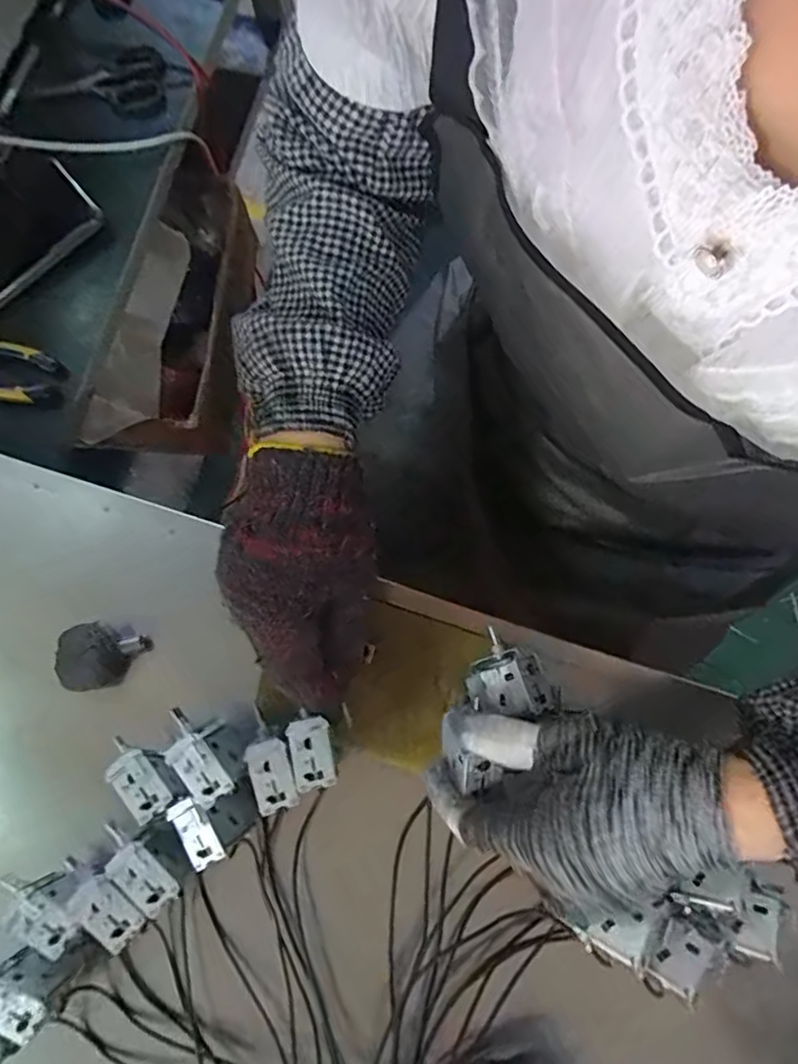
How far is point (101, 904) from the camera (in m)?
0.328
